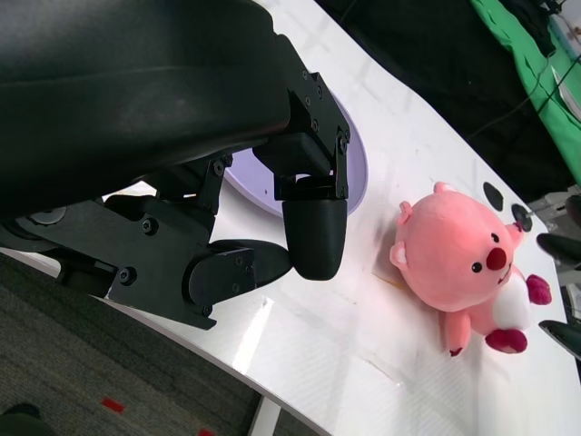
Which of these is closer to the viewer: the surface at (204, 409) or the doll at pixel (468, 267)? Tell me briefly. Going with the doll at pixel (468, 267).
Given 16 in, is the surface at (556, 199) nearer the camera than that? no
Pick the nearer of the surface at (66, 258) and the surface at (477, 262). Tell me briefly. The surface at (66, 258) is closer to the camera.
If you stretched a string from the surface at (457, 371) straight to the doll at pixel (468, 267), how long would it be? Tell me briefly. My estimate is 5.5 in.
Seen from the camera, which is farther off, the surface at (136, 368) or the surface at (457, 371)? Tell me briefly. The surface at (136, 368) sits farther back.
